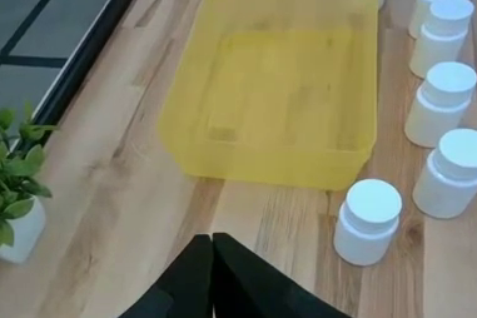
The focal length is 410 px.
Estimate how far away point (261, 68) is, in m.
0.479
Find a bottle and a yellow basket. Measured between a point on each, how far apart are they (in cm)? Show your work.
Bottle: at (455, 173), depth ≈ 28.9 cm
Yellow basket: at (268, 120), depth ≈ 43.0 cm
Gap in the image plane ≈ 11.9 cm
Depth gap = 43.0 - 28.9 = 14.1 cm
Straight-line distance = √(gap in the image plane² + depth gap²) = √(11.9² + 14.1²) = 18.5 cm
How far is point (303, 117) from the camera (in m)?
0.423
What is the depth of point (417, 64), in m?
0.417
